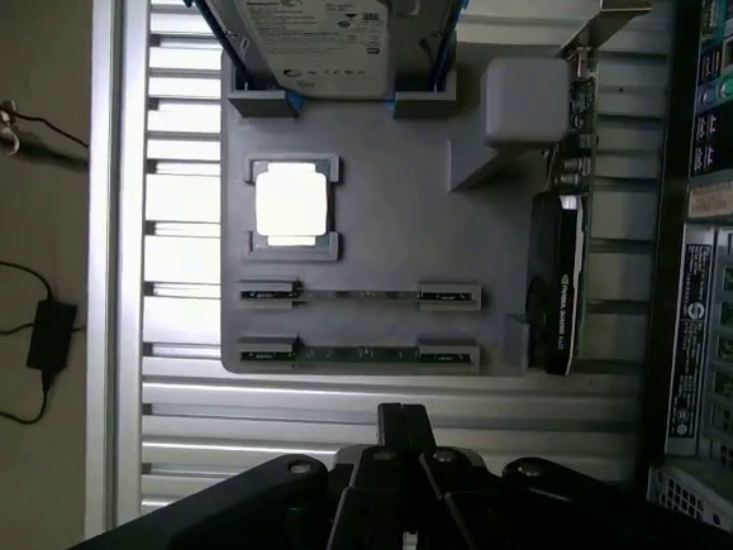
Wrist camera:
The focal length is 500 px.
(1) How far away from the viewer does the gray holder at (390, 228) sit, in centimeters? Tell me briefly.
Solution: The gray holder at (390, 228) sits about 31.2 cm away.
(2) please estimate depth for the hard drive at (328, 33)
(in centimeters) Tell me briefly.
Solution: 22.1 cm from the camera.
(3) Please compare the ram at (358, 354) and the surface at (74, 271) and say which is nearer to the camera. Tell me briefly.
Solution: The ram at (358, 354), by the look of it.
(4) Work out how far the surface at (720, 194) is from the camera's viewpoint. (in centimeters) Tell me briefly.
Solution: Depth: 26.8 cm.
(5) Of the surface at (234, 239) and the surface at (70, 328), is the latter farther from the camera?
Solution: yes
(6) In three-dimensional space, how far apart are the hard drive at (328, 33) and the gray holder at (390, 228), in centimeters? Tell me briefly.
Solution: Around 12.4 cm.
